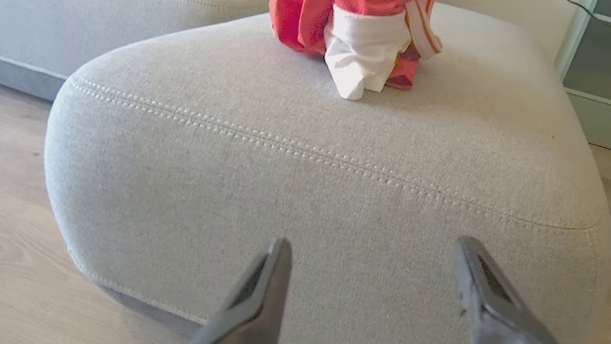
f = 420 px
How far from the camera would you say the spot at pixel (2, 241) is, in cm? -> 69.4cm
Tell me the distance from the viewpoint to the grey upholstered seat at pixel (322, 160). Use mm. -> 338mm
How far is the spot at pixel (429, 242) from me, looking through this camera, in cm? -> 30.8cm
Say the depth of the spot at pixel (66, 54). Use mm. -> 930mm
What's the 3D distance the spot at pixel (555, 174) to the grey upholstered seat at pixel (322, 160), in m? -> 0.197m
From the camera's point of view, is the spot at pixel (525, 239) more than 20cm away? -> yes
